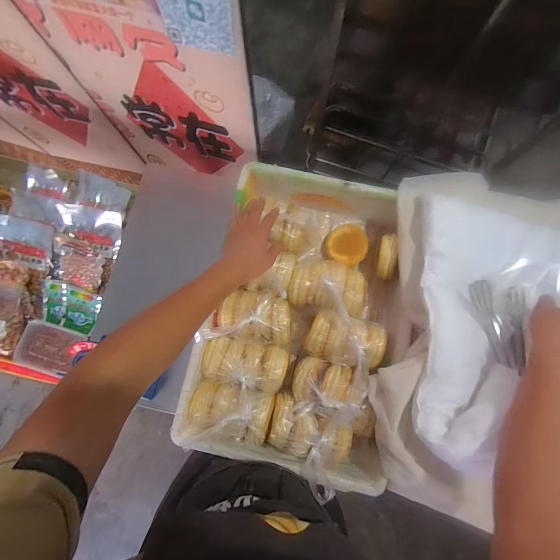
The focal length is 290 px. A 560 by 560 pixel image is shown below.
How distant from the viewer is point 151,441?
152.9cm

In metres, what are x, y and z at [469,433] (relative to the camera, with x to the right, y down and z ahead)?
(0.290, 0.234, 0.447)

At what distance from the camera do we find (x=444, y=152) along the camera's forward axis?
3.574 ft

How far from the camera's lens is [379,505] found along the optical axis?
1393mm

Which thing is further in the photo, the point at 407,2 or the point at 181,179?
the point at 181,179

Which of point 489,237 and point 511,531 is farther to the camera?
point 489,237

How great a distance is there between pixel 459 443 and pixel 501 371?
0.540 ft

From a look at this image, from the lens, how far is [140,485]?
4.785 feet

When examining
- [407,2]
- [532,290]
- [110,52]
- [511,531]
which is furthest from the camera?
[407,2]

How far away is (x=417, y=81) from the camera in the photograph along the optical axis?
1.01 m

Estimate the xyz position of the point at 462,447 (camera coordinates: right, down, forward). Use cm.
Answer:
(27.3, 25.0, 43.8)

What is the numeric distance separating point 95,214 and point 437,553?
6.645 feet

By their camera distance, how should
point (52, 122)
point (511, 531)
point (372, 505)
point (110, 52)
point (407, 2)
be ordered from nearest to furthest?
point (511, 531)
point (110, 52)
point (407, 2)
point (52, 122)
point (372, 505)

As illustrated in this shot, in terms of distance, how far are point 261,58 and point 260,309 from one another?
204.9 centimetres

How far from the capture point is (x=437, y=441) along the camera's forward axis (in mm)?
462

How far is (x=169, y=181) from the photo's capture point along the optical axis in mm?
1218

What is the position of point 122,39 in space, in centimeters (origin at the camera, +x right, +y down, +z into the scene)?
(-32.6, -49.7, 60.5)

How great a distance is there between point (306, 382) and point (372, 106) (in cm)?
104.5

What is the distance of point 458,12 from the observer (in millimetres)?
865

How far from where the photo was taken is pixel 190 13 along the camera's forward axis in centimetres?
50.2

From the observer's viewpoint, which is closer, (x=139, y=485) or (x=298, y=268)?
(x=298, y=268)

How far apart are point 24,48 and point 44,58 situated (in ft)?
0.14

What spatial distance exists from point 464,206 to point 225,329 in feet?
1.77
